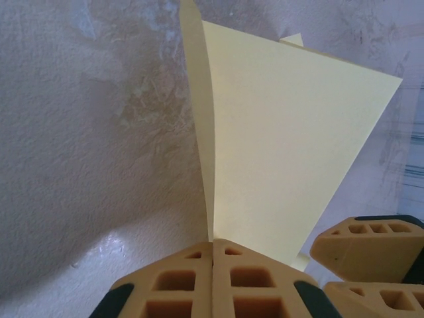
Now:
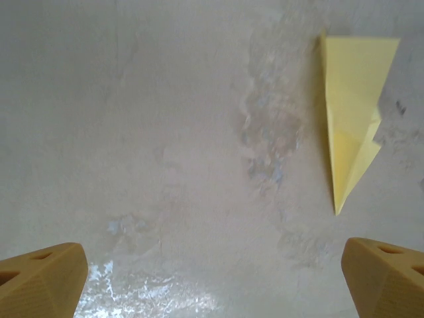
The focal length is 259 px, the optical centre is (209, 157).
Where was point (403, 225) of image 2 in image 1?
[365, 154]
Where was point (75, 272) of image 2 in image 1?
on the gripper
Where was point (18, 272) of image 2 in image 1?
on the gripper
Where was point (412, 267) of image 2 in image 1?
on the gripper
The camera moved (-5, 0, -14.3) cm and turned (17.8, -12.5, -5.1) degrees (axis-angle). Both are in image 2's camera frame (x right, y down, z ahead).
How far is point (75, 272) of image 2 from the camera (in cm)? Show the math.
Same point in image 1: it moves with the camera, so can't triangulate
Estimated depth ~ 8.8 cm
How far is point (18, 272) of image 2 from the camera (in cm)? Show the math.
Same point in image 1: it moves with the camera, so can't triangulate
Estimated depth ~ 7.1 cm
